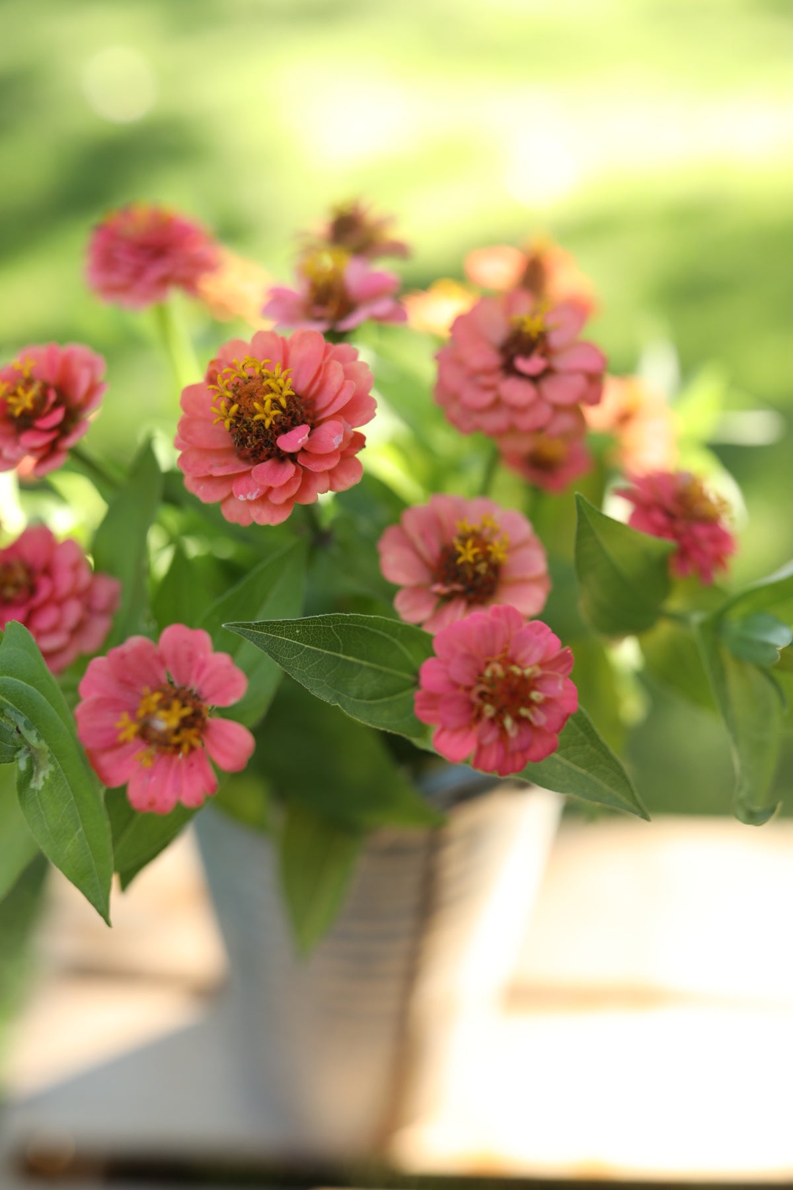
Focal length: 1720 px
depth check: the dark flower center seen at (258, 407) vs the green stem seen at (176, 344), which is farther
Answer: That's the green stem.
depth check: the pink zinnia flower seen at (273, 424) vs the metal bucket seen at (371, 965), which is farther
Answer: That's the metal bucket.
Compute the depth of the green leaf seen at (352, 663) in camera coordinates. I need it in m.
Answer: The green leaf seen at (352, 663) sits about 0.412 m away.
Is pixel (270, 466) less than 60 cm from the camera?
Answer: yes
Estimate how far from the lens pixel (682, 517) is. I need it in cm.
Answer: Maybe 49.4 cm.
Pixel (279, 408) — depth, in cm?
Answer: It's roughly 40.6 cm from the lens.
